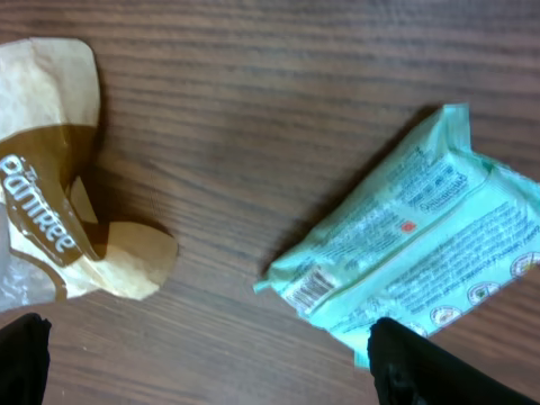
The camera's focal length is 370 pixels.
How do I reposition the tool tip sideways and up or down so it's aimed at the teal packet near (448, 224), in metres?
0.091 meters right and 0.003 meters up, then it's aligned.
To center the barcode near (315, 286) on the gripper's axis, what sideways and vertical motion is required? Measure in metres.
In gripper coordinates, pointing the fingers straight at the barcode near (315, 286) calls for a shift of 0.048 meters right and 0.044 meters down.
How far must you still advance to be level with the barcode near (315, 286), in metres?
0.077 meters or so.
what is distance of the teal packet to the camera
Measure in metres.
Roughly 0.144 meters.
